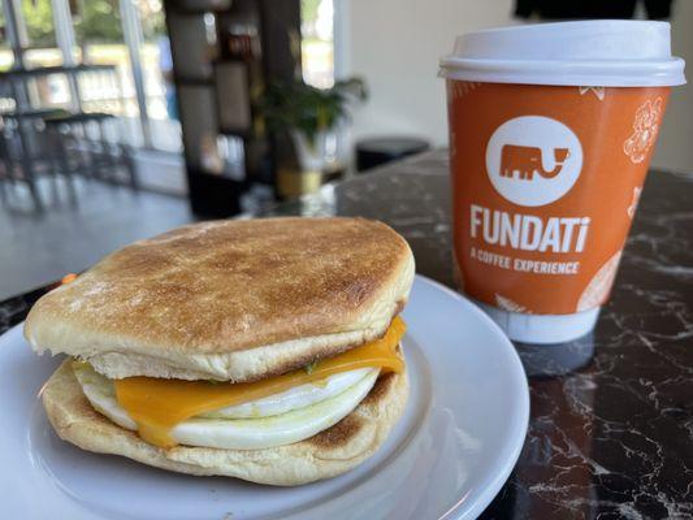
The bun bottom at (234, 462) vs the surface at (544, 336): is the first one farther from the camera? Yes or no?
no
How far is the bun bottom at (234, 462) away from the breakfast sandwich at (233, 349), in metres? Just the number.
0.037
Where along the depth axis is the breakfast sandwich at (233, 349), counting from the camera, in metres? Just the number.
0.205
